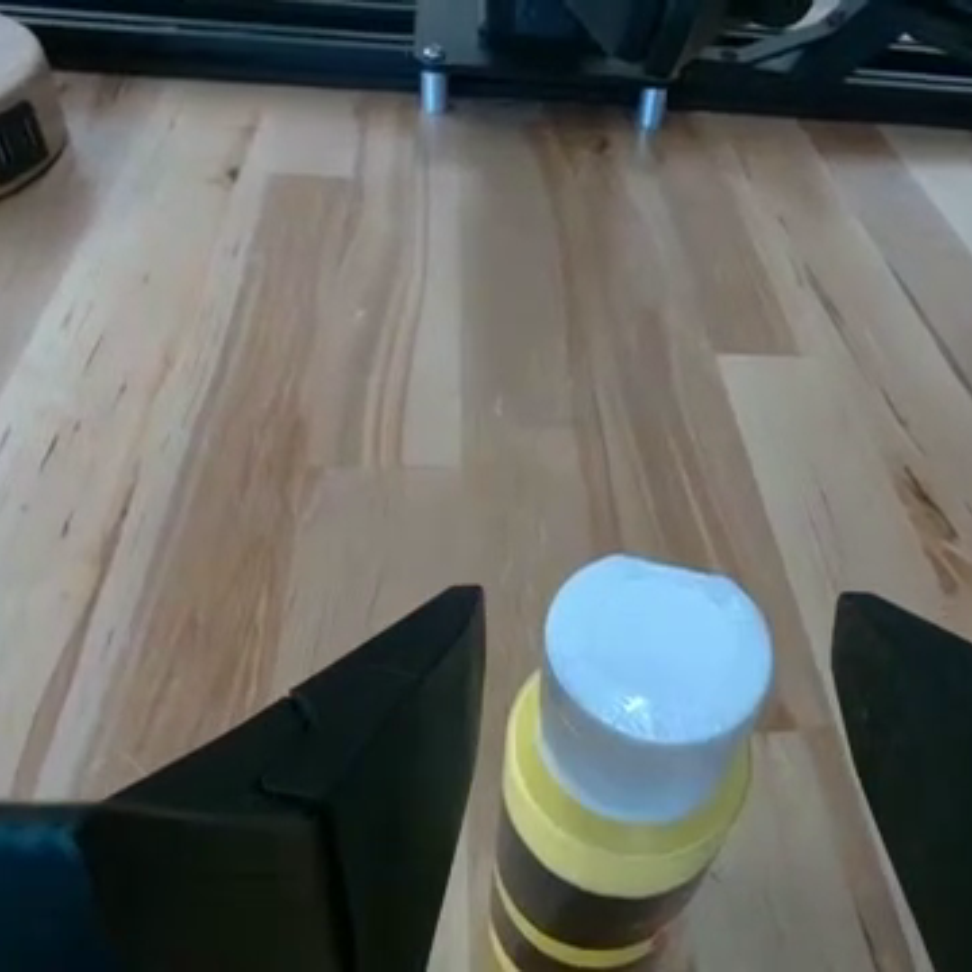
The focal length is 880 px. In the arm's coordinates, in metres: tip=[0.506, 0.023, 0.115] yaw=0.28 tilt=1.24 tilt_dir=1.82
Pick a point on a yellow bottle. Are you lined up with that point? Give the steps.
Yellow bottle: at (619, 784)
Spot straight below the gripper: (666, 645)
Error right in the image ≈ -0.005 m
Error up in the image ≈ -0.014 m
Image right, in the arm's axes = (cos(yaw), sin(yaw)) = (cos(0.28), sin(0.28)) = (0.961, 0.276)
Image up, in the arm's axes = (-sin(yaw), cos(yaw)) = (-0.276, 0.961)
Move = error right · image right + error up · image up = -0.005 · (0.961, 0.276) + (-0.014) · (-0.276, 0.961) = (-0.001, -0.015) m
Goal = tip + move = (0.506, 0.023) + (-0.001, -0.015) = (0.505, 0.008) m
Length of the move = √((-0.001)² + (-0.015)²) = 0.015 m
Lined up (within 0.02 m)? 0.015 < 0.02, so yes
